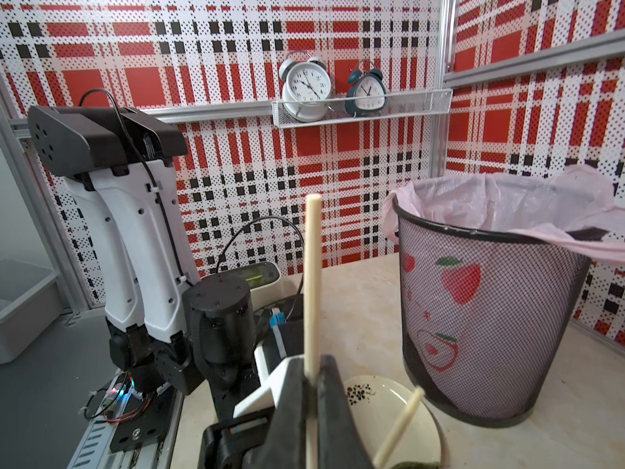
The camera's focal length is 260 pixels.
How far off is the spot at x=461, y=189 from whoever took this picture, in mm? 436 mm
Is it the spot at x=366, y=348 or the spot at x=243, y=371 that's closer to the camera? the spot at x=243, y=371
Measure how far the spot at x=461, y=189 and the spot at x=185, y=91 are from each other. (in mm) 610 mm
Compute the depth of the spot at x=550, y=439 in camera coordinates. (in mm) 341 mm
How far back from the lens is the spot at x=240, y=104, in mm? 603 mm
